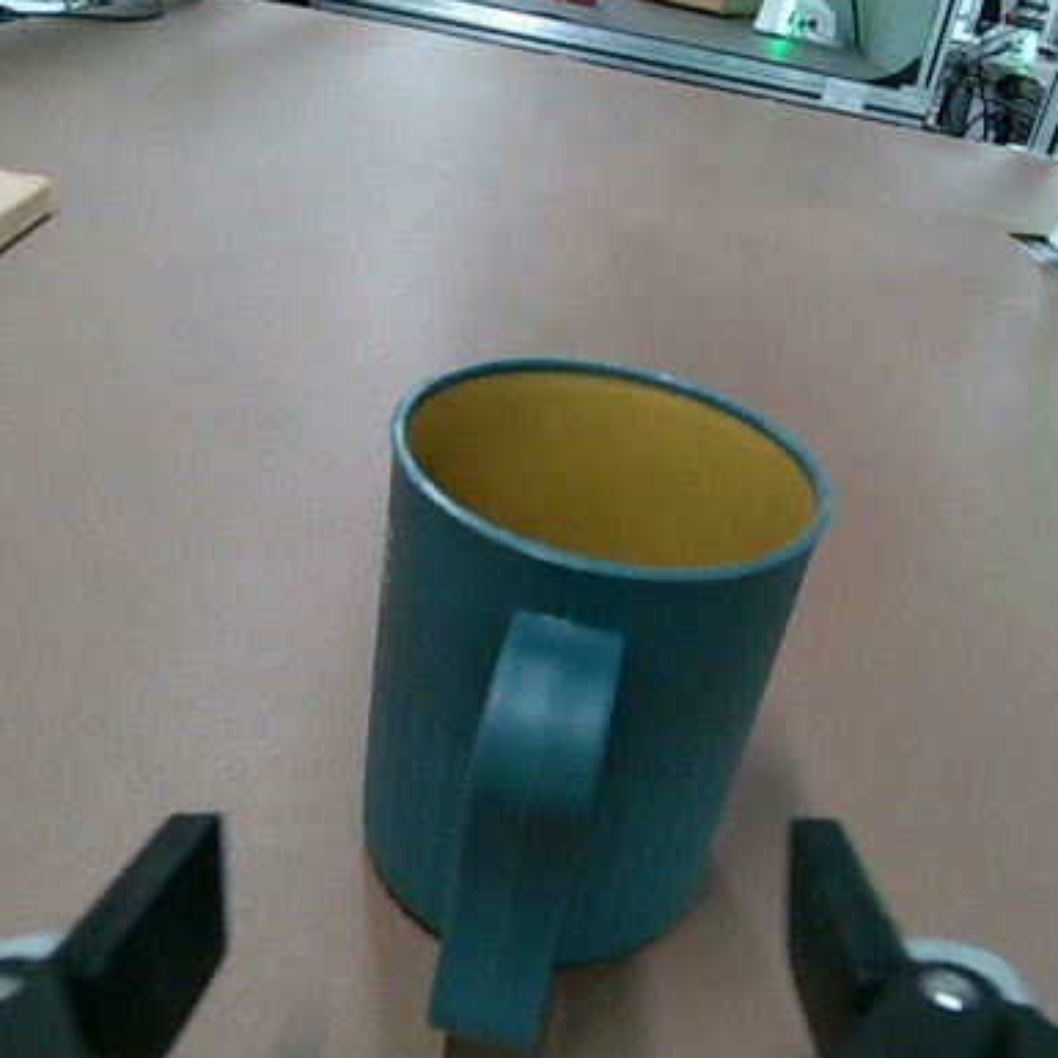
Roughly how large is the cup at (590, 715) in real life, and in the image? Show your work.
Physical size ≈ 11.9 cm
Edges: (570, 964), (619, 369)
Size in the image = √((619 - 570)² + (964 - 369)²) = 597 px
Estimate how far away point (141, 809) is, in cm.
22.2
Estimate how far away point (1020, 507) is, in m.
0.437
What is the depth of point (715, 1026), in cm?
20.3
